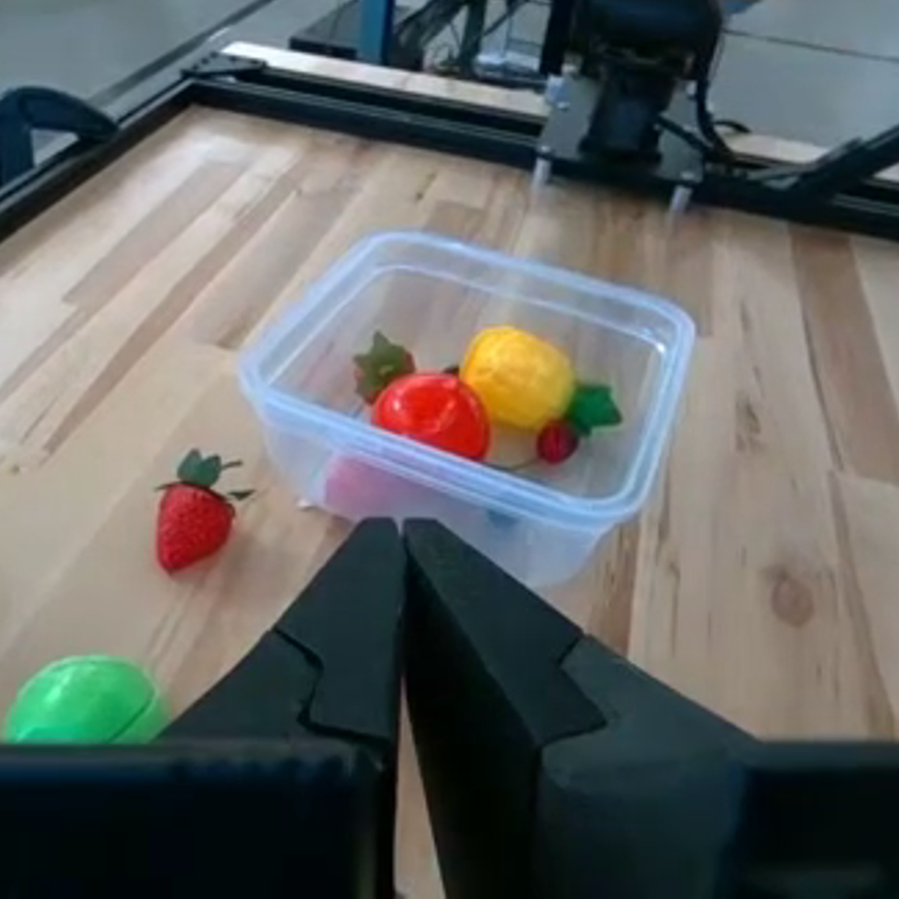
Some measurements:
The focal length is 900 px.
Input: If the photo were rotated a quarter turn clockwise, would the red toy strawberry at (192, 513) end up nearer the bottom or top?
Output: top
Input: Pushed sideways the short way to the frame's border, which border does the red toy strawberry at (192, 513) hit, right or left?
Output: left
